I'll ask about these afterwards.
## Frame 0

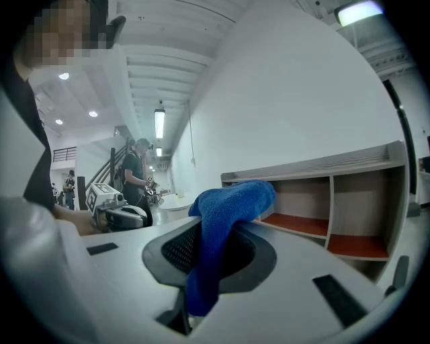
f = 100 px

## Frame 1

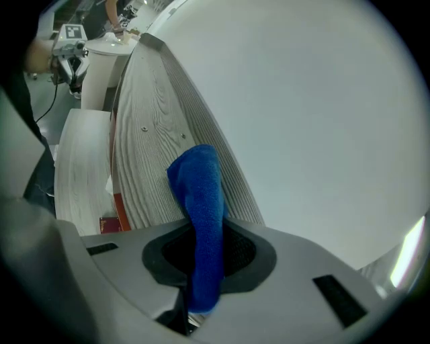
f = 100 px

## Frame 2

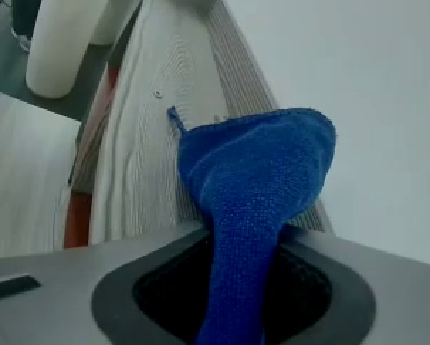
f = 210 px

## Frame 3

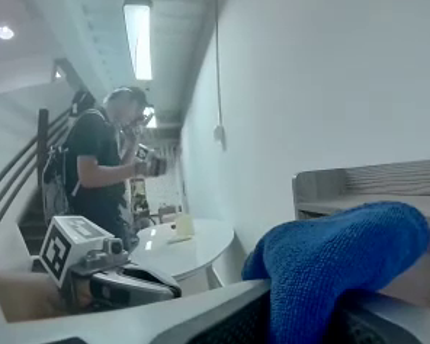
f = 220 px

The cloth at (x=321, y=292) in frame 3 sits 0.070 m from the camera.
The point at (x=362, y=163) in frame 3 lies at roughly 0.356 m from the camera.
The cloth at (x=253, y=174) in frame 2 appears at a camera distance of 0.099 m.
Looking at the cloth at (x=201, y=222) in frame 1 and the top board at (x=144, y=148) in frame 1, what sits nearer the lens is the cloth.
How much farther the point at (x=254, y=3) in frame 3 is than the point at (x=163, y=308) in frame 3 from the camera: 0.736 m.
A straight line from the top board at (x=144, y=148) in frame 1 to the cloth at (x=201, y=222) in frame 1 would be 0.102 m long.
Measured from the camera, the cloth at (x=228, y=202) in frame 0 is 0.089 m away.
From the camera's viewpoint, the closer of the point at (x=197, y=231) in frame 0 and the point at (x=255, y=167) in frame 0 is the point at (x=197, y=231) in frame 0.
